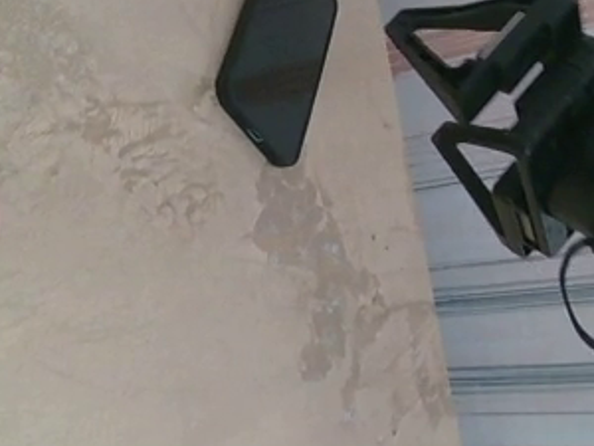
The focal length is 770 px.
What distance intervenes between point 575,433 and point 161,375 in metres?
0.46

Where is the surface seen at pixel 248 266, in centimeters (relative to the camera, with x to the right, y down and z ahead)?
(-2.6, 2.3, 41.5)

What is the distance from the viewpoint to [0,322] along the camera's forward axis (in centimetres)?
27.7

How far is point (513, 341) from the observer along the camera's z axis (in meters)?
0.68

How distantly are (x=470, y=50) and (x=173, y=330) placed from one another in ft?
1.35

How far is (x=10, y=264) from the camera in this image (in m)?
0.28

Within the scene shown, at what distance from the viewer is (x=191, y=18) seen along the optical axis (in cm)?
39.9

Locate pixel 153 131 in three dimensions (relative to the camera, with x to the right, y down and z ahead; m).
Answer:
(-0.067, -0.043, 0.362)

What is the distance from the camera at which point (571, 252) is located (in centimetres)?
62.4

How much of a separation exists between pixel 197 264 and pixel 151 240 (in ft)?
0.11

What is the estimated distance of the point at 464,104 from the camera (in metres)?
0.33

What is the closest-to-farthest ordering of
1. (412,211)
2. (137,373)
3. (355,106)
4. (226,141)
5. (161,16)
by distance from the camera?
(137,373) → (161,16) → (226,141) → (355,106) → (412,211)

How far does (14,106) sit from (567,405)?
21.50 inches

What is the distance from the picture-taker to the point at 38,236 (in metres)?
0.30

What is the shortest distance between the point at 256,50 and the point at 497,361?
1.295 feet

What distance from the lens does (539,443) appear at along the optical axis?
0.69 meters

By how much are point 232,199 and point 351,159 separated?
149 mm

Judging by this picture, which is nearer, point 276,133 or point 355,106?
point 276,133

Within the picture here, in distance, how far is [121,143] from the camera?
342mm

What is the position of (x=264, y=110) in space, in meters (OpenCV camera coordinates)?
(-0.018, -0.063, 0.434)

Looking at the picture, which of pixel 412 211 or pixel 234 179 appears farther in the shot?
pixel 412 211

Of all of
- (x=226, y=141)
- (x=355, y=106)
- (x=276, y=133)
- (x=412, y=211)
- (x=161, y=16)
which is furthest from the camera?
(x=412, y=211)

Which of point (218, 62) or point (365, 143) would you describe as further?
point (365, 143)
